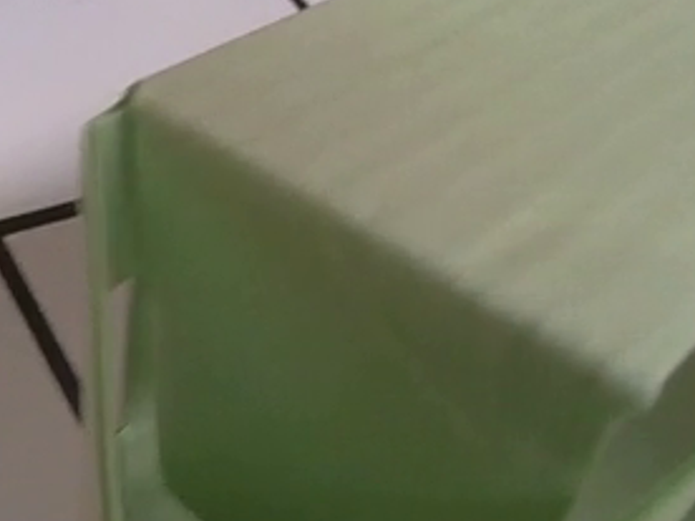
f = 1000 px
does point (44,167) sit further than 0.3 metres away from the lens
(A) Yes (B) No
B
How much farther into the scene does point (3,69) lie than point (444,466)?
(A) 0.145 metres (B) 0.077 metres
A
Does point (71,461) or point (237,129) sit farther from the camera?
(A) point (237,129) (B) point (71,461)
B
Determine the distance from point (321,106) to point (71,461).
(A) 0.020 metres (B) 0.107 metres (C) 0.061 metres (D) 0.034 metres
B
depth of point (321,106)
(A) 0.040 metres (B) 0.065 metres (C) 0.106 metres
B
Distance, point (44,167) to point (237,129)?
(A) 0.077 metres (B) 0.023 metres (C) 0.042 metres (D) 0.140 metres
D
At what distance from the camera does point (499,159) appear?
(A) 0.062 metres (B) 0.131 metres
A
